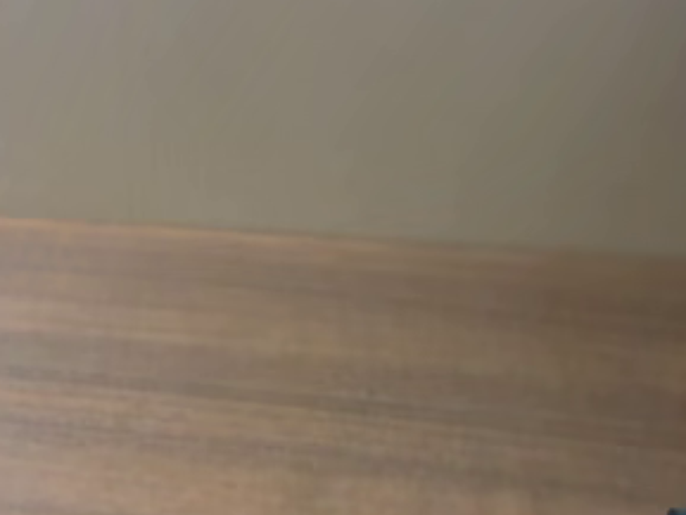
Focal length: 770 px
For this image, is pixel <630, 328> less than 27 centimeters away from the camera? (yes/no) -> No
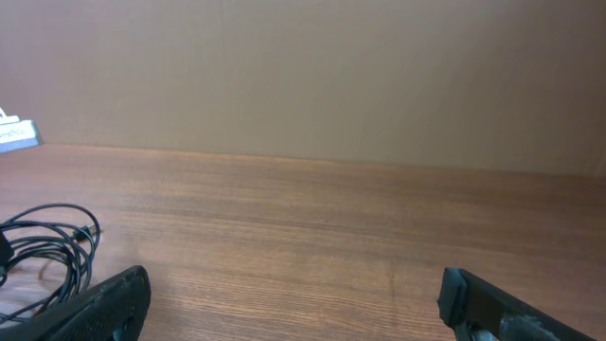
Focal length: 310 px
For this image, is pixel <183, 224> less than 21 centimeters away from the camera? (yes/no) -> No
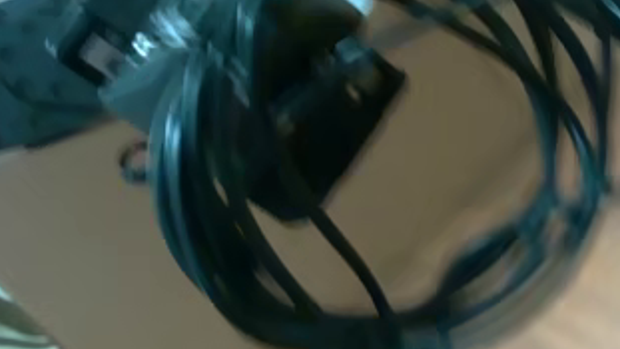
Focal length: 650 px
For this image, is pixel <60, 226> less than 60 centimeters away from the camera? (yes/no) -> No
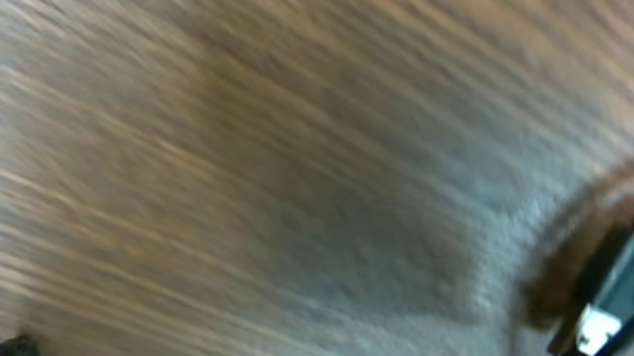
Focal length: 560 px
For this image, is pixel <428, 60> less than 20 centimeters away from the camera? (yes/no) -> Yes
